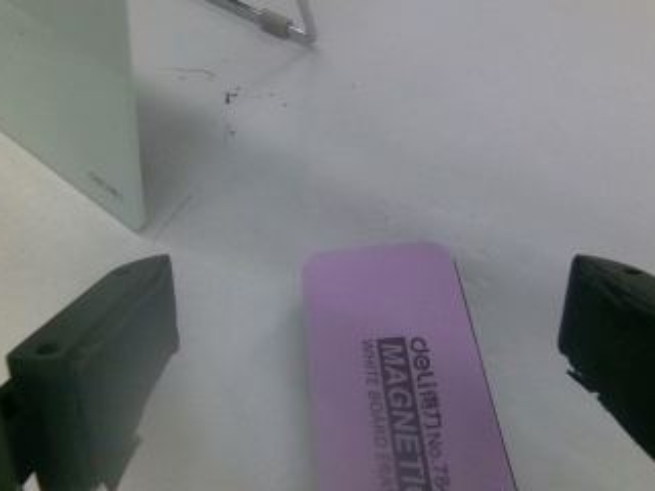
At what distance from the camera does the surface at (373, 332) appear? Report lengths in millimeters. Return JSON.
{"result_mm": 133}
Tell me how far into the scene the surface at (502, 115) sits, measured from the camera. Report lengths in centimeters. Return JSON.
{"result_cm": 21.6}
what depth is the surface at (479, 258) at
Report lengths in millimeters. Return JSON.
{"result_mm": 176}
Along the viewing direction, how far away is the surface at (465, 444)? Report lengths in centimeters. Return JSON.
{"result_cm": 11.7}
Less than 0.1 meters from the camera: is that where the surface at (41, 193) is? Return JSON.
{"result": false}
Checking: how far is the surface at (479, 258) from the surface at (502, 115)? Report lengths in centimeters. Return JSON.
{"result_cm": 8.3}
